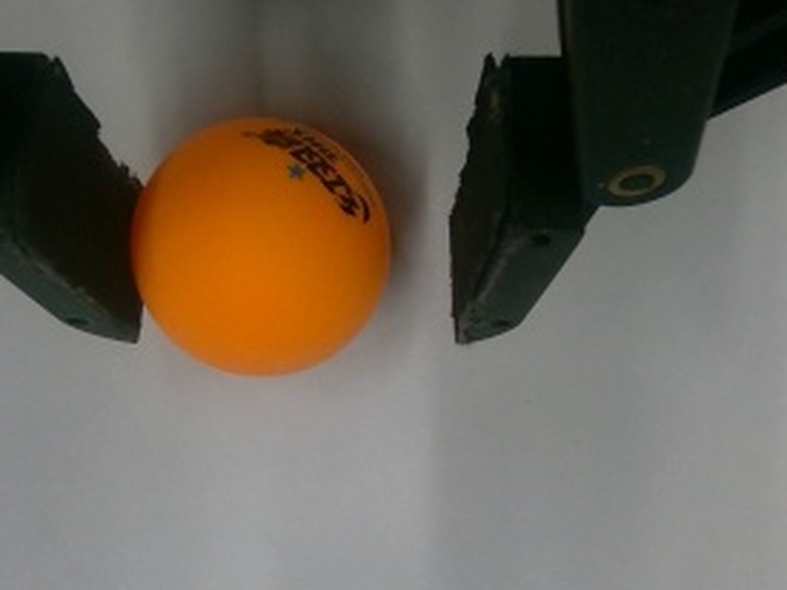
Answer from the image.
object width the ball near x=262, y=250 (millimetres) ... 37
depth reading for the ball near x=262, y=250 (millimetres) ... 84
